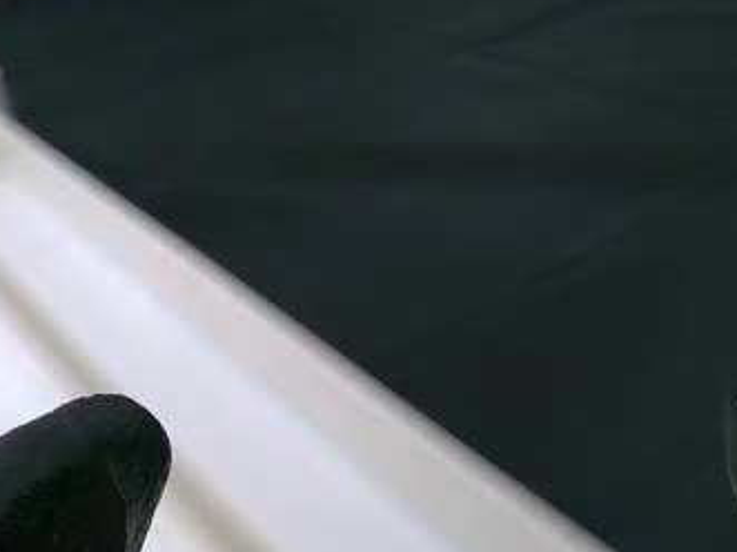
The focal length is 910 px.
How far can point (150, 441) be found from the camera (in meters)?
0.10

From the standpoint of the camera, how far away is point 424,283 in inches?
12.81

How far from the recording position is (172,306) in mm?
286

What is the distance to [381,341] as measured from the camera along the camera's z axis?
294 mm

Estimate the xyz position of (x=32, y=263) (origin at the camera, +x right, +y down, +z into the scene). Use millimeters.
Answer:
(-119, -4, 323)

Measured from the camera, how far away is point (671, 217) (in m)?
0.35

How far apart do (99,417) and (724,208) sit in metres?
0.31

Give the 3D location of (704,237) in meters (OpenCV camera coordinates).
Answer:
(0.125, -0.014, 0.333)

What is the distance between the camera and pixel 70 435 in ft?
0.27

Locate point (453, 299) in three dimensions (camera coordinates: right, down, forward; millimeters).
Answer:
(30, 8, 315)

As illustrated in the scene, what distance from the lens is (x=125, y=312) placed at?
0.29m

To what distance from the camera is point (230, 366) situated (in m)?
0.26

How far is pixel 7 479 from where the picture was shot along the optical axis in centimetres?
7.6
